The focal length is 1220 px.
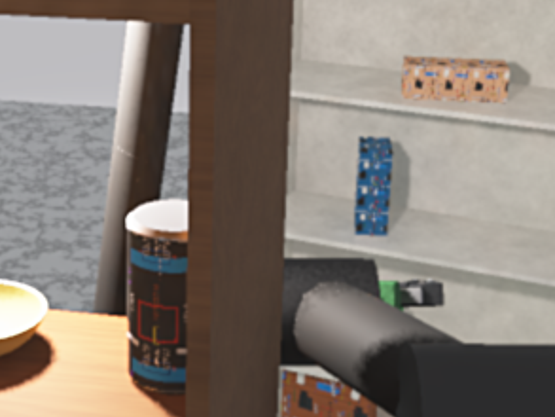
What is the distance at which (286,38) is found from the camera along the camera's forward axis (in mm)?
825

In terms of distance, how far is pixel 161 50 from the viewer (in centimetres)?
96.1

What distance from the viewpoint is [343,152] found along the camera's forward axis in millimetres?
2725

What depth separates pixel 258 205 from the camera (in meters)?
0.74

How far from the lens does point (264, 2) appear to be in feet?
2.28

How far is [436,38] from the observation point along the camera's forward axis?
8.423 feet

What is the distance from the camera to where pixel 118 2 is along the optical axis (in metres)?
0.54

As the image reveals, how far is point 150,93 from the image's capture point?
974 millimetres
